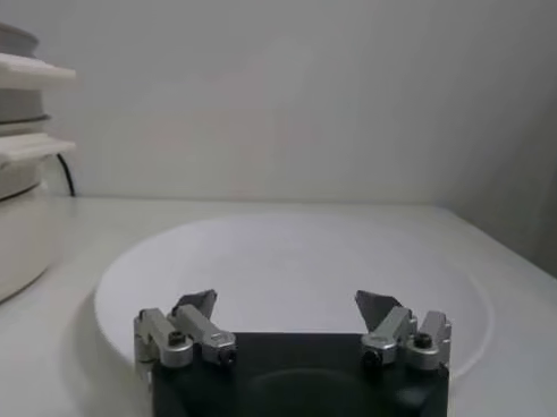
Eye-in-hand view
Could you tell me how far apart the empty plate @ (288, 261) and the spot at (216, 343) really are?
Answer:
10.2 in
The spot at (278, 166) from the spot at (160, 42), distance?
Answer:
10.2 in
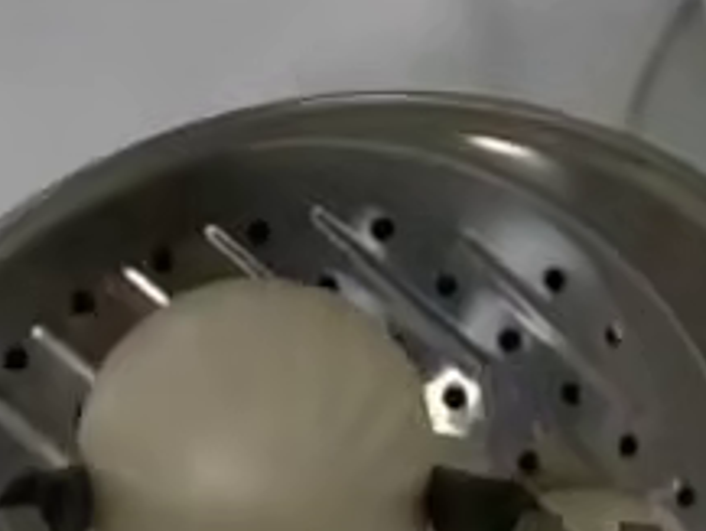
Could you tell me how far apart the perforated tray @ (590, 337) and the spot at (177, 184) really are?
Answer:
5.1 in
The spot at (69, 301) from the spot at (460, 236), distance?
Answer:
4.4 in
